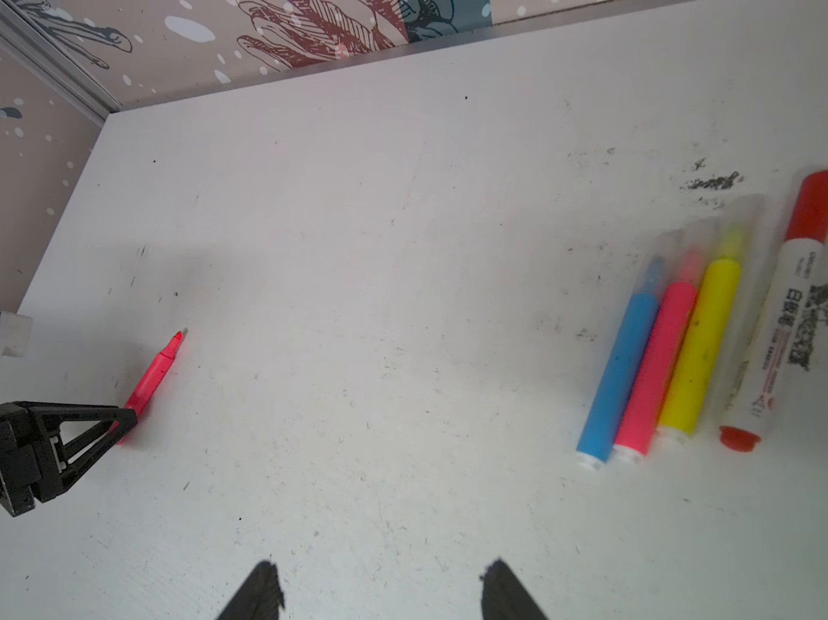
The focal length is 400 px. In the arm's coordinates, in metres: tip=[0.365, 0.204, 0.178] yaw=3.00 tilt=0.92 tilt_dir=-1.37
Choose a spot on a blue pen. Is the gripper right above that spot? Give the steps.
Blue pen: pixel (595, 445)
Going straight down, the gripper lands at: (490, 545)
Gap right in the picture ≈ 0.063 m
Gap up in the picture ≈ 0.048 m
Picture right, in the arm's axes = (cos(yaw), sin(yaw)) = (cos(3.00), sin(3.00)) = (-0.990, 0.141)
Picture up, in the arm's axes = (-sin(yaw), cos(yaw)) = (-0.141, -0.990)
Move = gap right × picture right + gap up × picture up = 0.063 × (-0.990, 0.141) + 0.048 × (-0.141, -0.990) = (-0.069, -0.039) m
Goal = tip + move = (0.365, 0.204) + (-0.069, -0.039) = (0.296, 0.165) m
Distance to move = √((-0.069)² + (-0.039)²) = 0.079 m
Lined up (within 0.02 m)? 0.079 ≥ 0.02, so no
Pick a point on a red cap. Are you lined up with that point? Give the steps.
Red cap: pixel (818, 199)
Going straight down, the gripper lands at: (490, 545)
Gap right in the picture ≈ 0.186 m
Gap up in the picture ≈ 0.155 m
Picture right, in the arm's axes = (cos(yaw), sin(yaw)) = (cos(3.00), sin(3.00)) = (-0.990, 0.141)
Picture up, in the arm's axes = (-sin(yaw), cos(yaw)) = (-0.141, -0.990)
Move = gap right × picture right + gap up × picture up = 0.186 × (-0.990, 0.141) + 0.155 × (-0.141, -0.990) = (-0.206, -0.127) m
Goal = tip + move = (0.365, 0.204) + (-0.206, -0.127) = (0.159, 0.077) m
Distance to move = √((-0.206)² + (-0.127)²) = 0.242 m
Lined up (within 0.02 m)? 0.242 ≥ 0.02, so no
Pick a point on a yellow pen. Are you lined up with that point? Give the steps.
Yellow pen: pixel (682, 405)
Going straight down, the gripper lands at: (490, 545)
Gap right in the picture ≈ 0.106 m
Gap up in the picture ≈ 0.063 m
Picture right, in the arm's axes = (cos(yaw), sin(yaw)) = (cos(3.00), sin(3.00)) = (-0.990, 0.141)
Picture up, in the arm's axes = (-sin(yaw), cos(yaw)) = (-0.141, -0.990)
Move = gap right × picture right + gap up × picture up = 0.106 × (-0.990, 0.141) + 0.063 × (-0.141, -0.990) = (-0.114, -0.047) m
Goal = tip + move = (0.365, 0.204) + (-0.114, -0.047) = (0.251, 0.157) m
Distance to move = √((-0.114)² + (-0.047)²) = 0.123 m
Lined up (within 0.02 m)? 0.123 ≥ 0.02, so no
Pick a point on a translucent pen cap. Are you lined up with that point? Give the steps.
Translucent pen cap: pixel (663, 251)
Going straight down, the gripper lands at: (490, 545)
Gap right in the picture ≈ 0.120 m
Gap up in the picture ≈ 0.152 m
Picture right, in the arm's axes = (cos(yaw), sin(yaw)) = (cos(3.00), sin(3.00)) = (-0.990, 0.141)
Picture up, in the arm's axes = (-sin(yaw), cos(yaw)) = (-0.141, -0.990)
Move = gap right × picture right + gap up × picture up = 0.120 × (-0.990, 0.141) + 0.152 × (-0.141, -0.990) = (-0.140, -0.134) m
Goal = tip + move = (0.365, 0.204) + (-0.140, -0.134) = (0.225, 0.070) m
Distance to move = √((-0.140)² + (-0.134)²) = 0.194 m
Lined up (within 0.02 m)? 0.194 ≥ 0.02, so no
